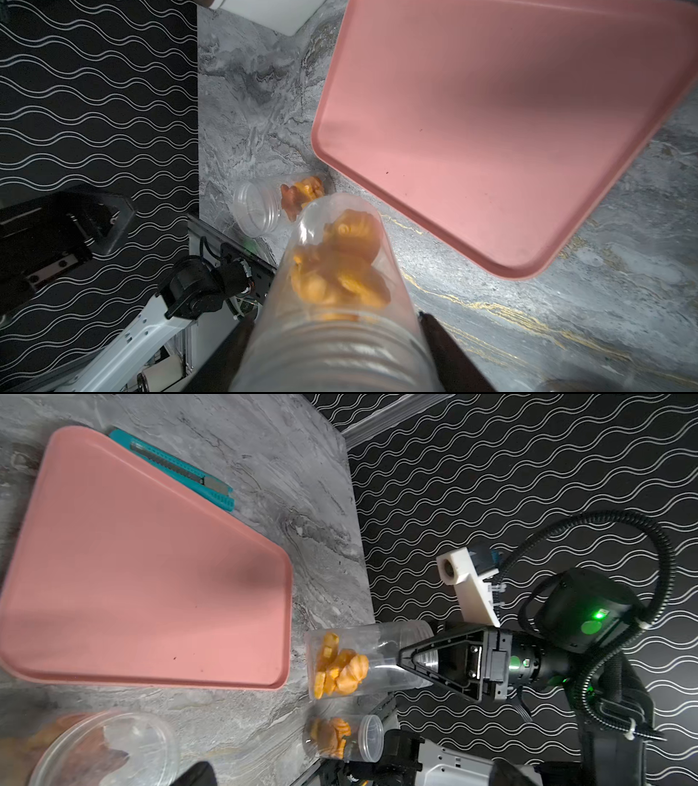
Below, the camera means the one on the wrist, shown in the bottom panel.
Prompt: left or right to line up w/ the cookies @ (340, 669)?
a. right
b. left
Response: b

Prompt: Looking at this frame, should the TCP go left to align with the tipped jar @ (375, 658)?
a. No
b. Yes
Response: a

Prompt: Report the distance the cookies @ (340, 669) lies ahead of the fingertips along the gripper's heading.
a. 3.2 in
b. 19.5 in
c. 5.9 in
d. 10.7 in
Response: c

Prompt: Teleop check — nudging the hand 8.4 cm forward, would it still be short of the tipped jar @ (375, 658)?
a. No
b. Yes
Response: b

